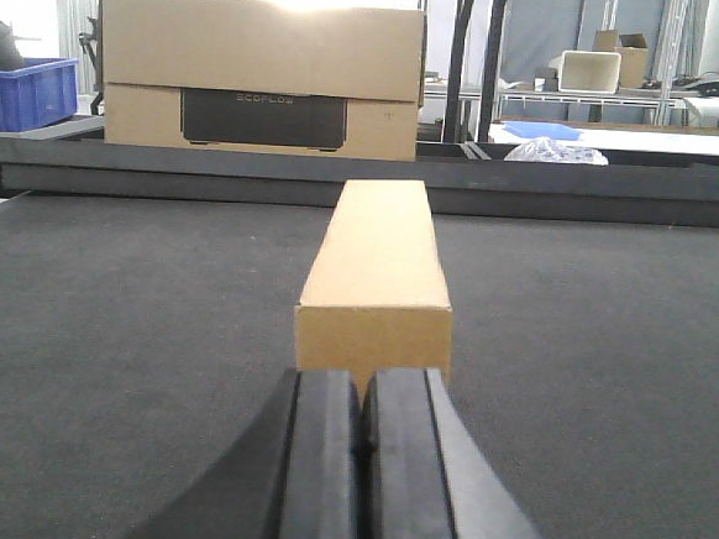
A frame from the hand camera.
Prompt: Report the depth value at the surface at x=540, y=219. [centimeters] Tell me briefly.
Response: The depth of the surface at x=540, y=219 is 92.4 cm.

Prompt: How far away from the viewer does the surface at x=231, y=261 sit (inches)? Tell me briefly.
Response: The surface at x=231, y=261 appears at a camera distance of 26.5 in.

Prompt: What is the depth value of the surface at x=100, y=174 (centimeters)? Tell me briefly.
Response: The estimated depth of the surface at x=100, y=174 from the camera is 88.5 cm.

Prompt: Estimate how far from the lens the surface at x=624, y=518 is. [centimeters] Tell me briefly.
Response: The estimated depth of the surface at x=624, y=518 from the camera is 34.3 cm.

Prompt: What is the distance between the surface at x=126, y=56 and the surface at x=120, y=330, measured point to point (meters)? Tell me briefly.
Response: The straight-line distance between the surface at x=126, y=56 and the surface at x=120, y=330 is 0.503 m.

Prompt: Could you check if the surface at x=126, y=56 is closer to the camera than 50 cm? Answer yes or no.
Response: No.

